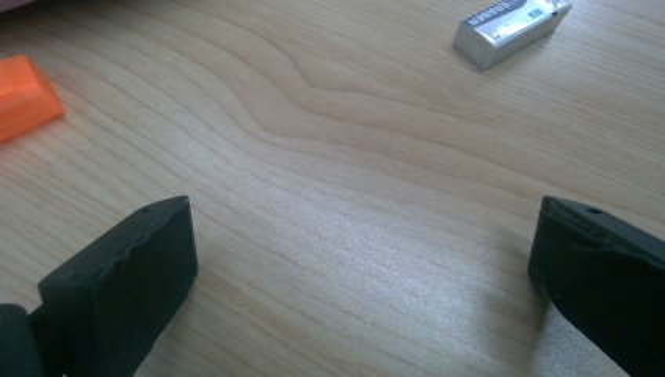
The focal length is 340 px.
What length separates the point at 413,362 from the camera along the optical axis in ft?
0.280

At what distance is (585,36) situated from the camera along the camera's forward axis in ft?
0.452

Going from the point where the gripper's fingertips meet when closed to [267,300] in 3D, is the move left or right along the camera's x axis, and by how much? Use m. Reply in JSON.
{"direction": "left", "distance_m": 0.026}

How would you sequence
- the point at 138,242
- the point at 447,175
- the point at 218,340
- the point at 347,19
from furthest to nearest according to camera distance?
the point at 347,19, the point at 447,175, the point at 218,340, the point at 138,242

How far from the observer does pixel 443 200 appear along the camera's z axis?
0.346 ft

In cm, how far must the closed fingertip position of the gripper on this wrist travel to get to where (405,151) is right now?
2.4

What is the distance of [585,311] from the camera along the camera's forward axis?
0.069 meters

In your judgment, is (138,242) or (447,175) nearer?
(138,242)

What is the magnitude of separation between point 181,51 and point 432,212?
0.114 m

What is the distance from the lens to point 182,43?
0.137 m

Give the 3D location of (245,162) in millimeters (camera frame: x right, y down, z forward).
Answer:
(-28, -8, 112)

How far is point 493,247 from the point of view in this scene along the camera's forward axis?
9.9 centimetres

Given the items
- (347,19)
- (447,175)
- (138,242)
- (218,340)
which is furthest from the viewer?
(347,19)

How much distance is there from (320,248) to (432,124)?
0.058 meters

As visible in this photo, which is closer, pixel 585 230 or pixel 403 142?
pixel 585 230

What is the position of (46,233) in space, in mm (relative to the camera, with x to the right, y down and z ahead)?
(-85, 13, 101)

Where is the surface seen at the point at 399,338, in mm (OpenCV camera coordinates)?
(17, 39, 88)

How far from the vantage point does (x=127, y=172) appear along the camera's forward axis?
4.34 inches

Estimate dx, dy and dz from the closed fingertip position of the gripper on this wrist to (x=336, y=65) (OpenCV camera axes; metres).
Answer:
(-0.007, -0.054, 0.019)

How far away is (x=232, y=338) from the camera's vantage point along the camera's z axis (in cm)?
8.8

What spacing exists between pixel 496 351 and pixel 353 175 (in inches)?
2.44

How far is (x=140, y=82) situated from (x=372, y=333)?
120 mm

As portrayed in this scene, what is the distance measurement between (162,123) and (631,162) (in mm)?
159

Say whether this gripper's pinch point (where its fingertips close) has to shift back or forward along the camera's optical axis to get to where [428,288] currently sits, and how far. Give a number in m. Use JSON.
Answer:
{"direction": "back", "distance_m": 0.019}

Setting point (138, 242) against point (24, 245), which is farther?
point (24, 245)

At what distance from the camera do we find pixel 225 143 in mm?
115
